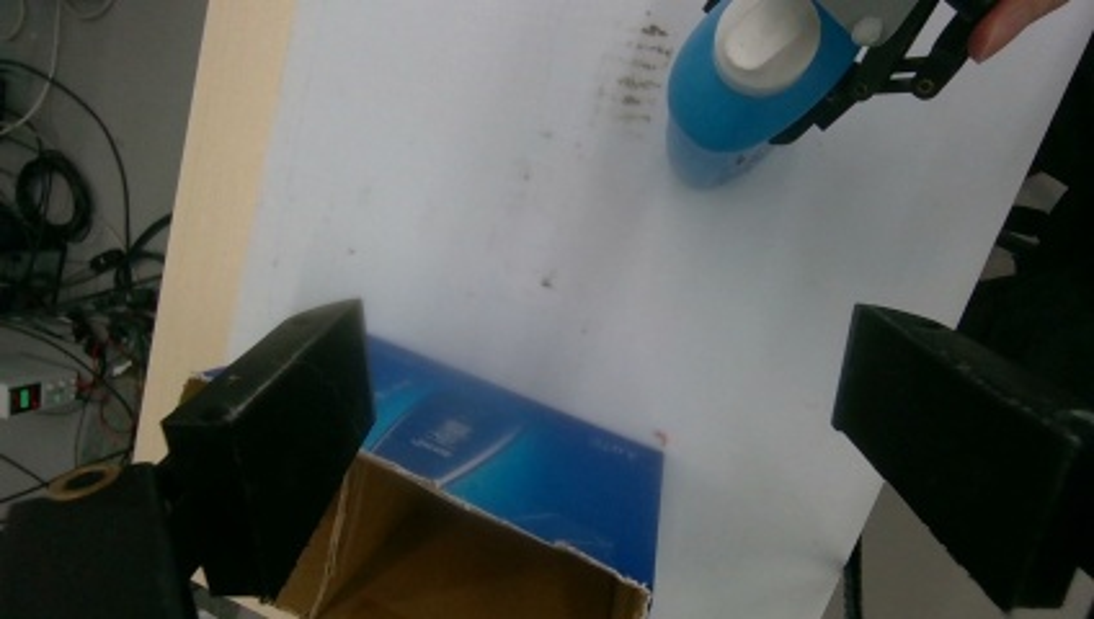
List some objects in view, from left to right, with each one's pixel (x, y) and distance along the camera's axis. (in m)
black cable: [11, 220]; 1.284 m
power strip: [27, 383]; 1.326 m
black cable: [32, 194]; 1.316 m
black cable: [34, 290]; 1.332 m
black cable: [138, 251]; 1.282 m
blue cardboard box: [468, 496]; 0.262 m

